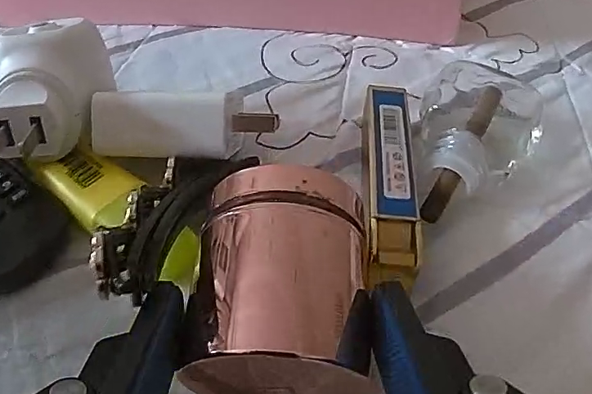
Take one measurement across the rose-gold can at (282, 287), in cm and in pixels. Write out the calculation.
Real size ≈ 3.8 cm
Opposite edges: (196, 287), (363, 287)
Size in pixels = 363 - 196 = 167 px
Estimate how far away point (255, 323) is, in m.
0.099
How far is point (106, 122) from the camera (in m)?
0.166
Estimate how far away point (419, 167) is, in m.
0.159
